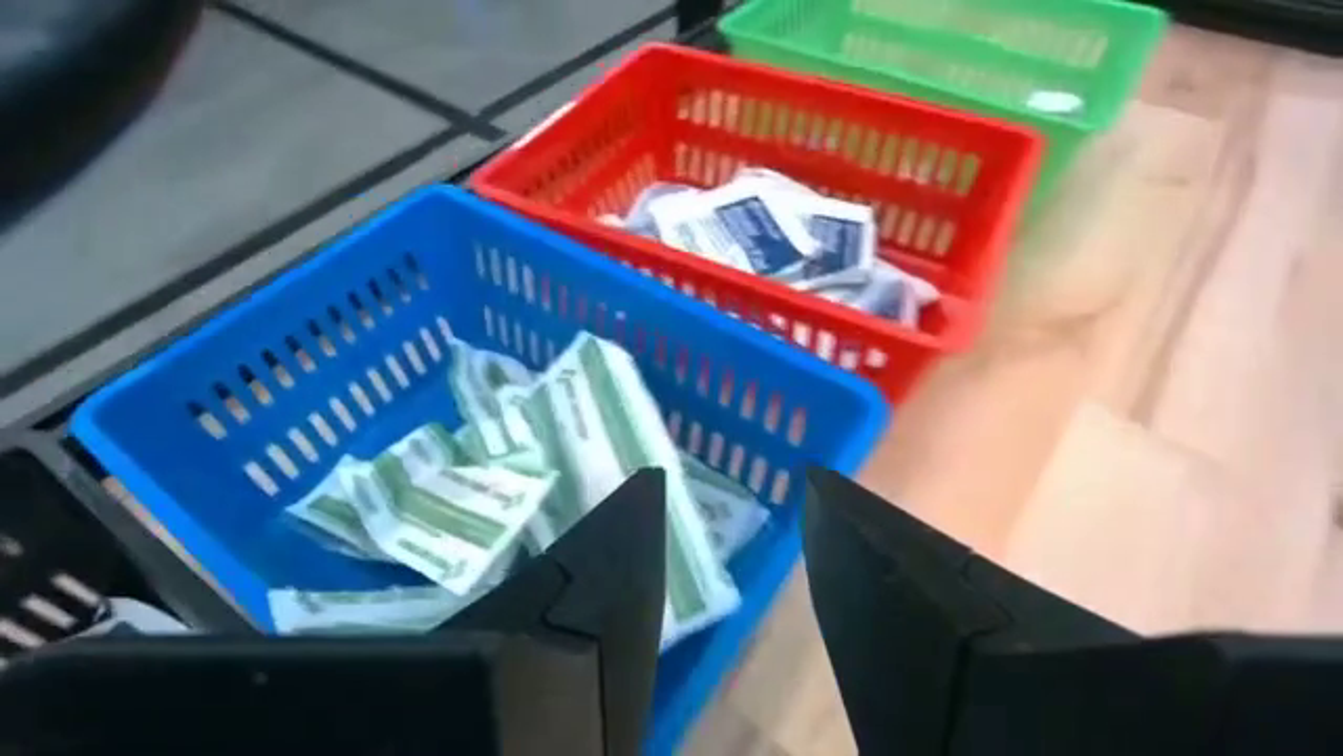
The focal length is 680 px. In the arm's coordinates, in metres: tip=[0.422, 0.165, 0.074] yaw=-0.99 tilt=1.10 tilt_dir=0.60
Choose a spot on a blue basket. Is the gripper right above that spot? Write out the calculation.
Blue basket: at (301, 381)
Going straight down, the gripper lands at: (737, 594)
Offset right in the image ≈ -0.120 m
Offset up in the image ≈ 0.073 m
Image right, in the arm's axes = (cos(yaw), sin(yaw)) = (cos(-0.99), sin(-0.99)) = (0.549, -0.836)
Image up, in the arm's axes = (-sin(yaw), cos(yaw)) = (0.836, 0.549)
Move = offset right * image right + offset up * image up = -0.120 * (0.549, -0.836) + 0.073 * (0.836, 0.549) = (-0.005, 0.140) m
New position = tip + move = (0.422, 0.165) + (-0.005, 0.140) = (0.417, 0.305) m
Length of the move = sqrt((-0.005)^2 + 0.140^2) = 0.140 m
Lined up (within 0.02 m)? 0.140 >= 0.02, so no
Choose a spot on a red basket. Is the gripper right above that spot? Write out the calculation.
Red basket: at (693, 114)
Going straight down, the gripper lands at: (737, 594)
Offset right in the image ≈ -0.005 m
Offset up in the image ≈ 0.211 m
Image right, in the arm's axes = (cos(yaw), sin(yaw)) = (cos(-0.99), sin(-0.99)) = (0.549, -0.836)
Image up, in the arm's axes = (-sin(yaw), cos(yaw)) = (0.836, 0.549)
Move = offset right * image right + offset up * image up = -0.005 * (0.549, -0.836) + 0.211 * (0.836, 0.549) = (0.174, 0.120) m
New position = tip + move = (0.422, 0.165) + (0.174, 0.120) = (0.596, 0.285) m
Length of the move = sqrt(0.174^2 + 0.120^2) = 0.211 m
Lined up (within 0.02 m)? 0.211 >= 0.02, so no
